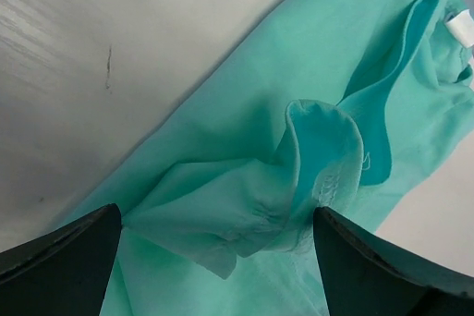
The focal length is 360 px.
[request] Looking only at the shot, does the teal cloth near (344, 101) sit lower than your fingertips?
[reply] no
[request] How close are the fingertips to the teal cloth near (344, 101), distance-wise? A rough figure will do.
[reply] about 14 centimetres
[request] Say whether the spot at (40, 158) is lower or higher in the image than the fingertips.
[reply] higher
